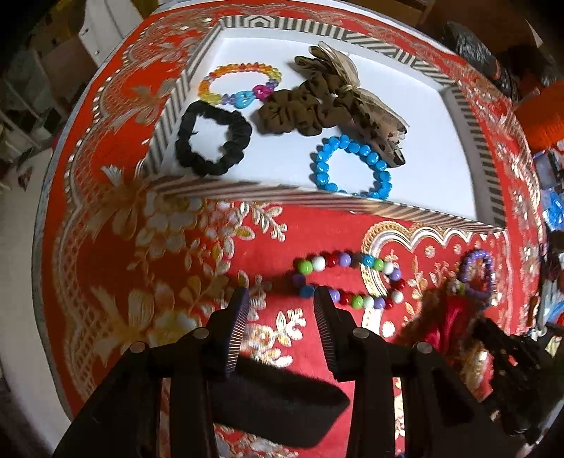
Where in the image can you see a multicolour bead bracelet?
[352,282]

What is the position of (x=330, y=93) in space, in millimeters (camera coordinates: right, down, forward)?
(41, -120, 150)

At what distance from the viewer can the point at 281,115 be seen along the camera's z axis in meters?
0.14

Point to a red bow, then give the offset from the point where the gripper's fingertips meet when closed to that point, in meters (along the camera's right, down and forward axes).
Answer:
(448,317), offset (0.133, 0.031, -0.003)

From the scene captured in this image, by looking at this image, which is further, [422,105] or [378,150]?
[422,105]

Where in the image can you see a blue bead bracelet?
(348,165)

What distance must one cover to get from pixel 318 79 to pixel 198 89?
106 mm

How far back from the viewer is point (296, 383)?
0.396ft

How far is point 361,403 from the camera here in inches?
1.81

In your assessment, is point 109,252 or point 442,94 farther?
point 442,94

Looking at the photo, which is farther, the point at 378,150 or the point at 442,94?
the point at 442,94

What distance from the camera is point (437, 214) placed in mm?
126

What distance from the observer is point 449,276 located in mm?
160

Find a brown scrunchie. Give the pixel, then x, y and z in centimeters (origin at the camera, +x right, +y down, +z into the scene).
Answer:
(302,109), at (1.5, -9.3, 13.9)

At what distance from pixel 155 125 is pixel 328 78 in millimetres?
155

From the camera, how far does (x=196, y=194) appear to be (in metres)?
0.14

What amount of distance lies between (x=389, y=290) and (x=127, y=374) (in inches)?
6.68

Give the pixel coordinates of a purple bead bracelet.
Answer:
(477, 273)

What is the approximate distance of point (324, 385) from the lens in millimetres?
128

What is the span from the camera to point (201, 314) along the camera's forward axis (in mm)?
131

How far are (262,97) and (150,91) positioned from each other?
123 mm

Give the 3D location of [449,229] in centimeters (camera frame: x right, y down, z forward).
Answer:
(16.6, -0.7, 16.8)

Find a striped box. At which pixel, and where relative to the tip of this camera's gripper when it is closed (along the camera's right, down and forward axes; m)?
[246,192], offset (-0.021, -0.061, -0.006)
